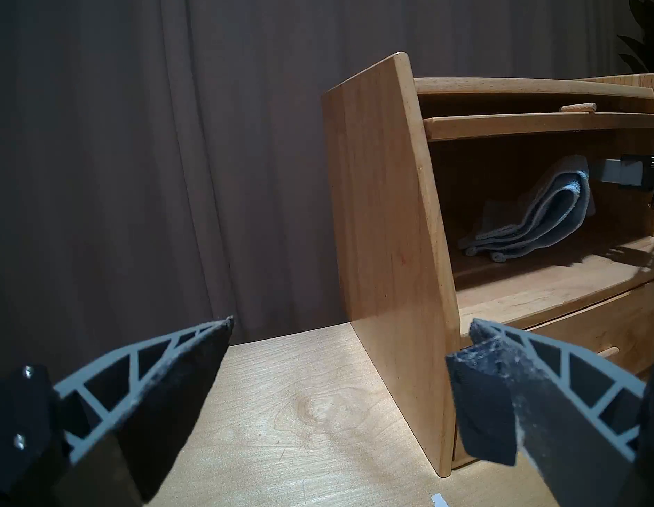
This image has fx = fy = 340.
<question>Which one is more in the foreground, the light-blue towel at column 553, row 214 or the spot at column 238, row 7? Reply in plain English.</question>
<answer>Of the light-blue towel at column 553, row 214 and the spot at column 238, row 7, the shallower in depth is the light-blue towel at column 553, row 214.</answer>
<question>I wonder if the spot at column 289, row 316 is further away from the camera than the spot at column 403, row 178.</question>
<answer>Yes.</answer>
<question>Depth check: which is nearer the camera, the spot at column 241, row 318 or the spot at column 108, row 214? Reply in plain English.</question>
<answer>When the spot at column 241, row 318 and the spot at column 108, row 214 are compared by distance to the camera, the closer is the spot at column 108, row 214.</answer>
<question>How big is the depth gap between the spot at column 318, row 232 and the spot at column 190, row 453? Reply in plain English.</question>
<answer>The camera's distance to the spot at column 318, row 232 is greater than its distance to the spot at column 190, row 453 by 28.4 inches.</answer>
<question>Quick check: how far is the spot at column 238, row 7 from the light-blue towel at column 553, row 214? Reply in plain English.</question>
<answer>The real-world distance between the spot at column 238, row 7 and the light-blue towel at column 553, row 214 is approximately 38.9 inches.</answer>
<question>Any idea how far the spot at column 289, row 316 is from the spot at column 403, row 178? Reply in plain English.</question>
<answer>The straight-line distance between the spot at column 289, row 316 and the spot at column 403, row 178 is 37.6 inches.</answer>
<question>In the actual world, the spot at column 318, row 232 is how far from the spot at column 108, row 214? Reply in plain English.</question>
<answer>The estimated distance from the spot at column 108, row 214 to the spot at column 318, row 232 is 24.9 inches.</answer>
